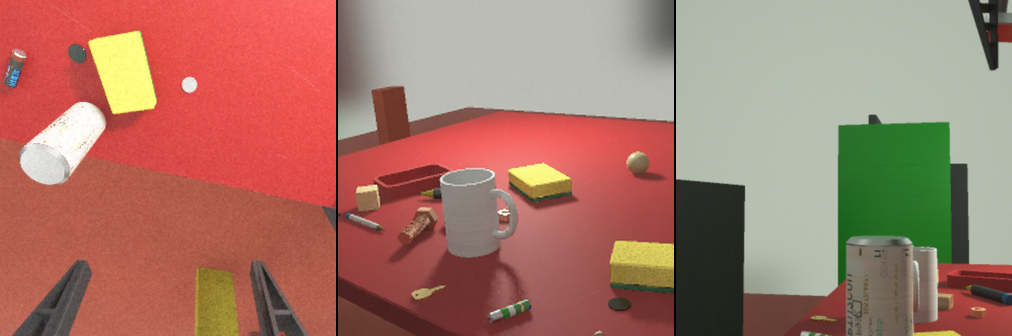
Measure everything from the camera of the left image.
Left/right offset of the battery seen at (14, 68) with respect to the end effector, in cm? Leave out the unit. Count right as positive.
-22.3
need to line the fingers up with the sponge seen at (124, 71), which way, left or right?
left
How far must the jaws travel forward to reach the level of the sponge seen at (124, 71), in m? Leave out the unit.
0.257
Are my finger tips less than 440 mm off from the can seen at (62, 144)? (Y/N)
Y
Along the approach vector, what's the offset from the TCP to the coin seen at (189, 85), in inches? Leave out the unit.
11.2
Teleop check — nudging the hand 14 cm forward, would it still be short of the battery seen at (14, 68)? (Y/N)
Y
